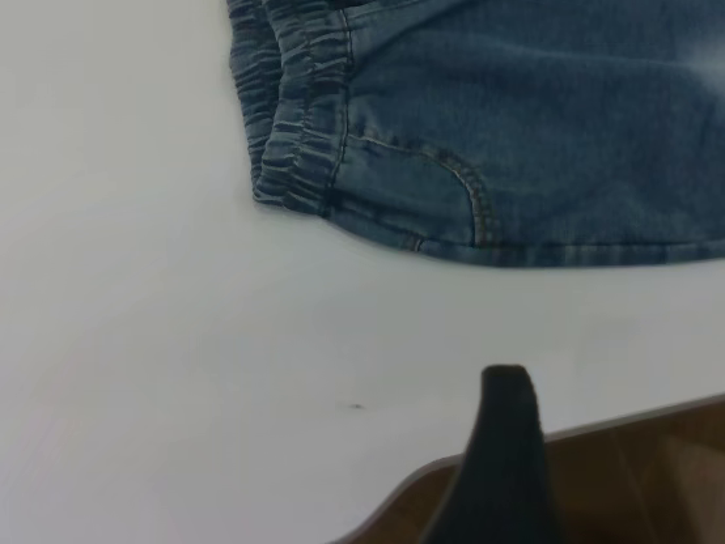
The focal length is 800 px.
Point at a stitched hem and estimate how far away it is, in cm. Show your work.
Position in the image: (295, 161)
Endpoints: (233, 70), (348, 55)
Apparent span = sqrt((348 - 233)^2 + (70 - 55)^2) = 116 px
Actual span ≈ 6.5 cm
Distance from the camera = focal length * actual span / apparent span = 800 * 6.5 / 116 = 44.8 cm
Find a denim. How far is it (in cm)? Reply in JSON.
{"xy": [537, 92], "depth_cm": 42.6}
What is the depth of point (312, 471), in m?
0.356
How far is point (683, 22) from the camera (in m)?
0.442
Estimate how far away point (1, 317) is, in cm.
38.8
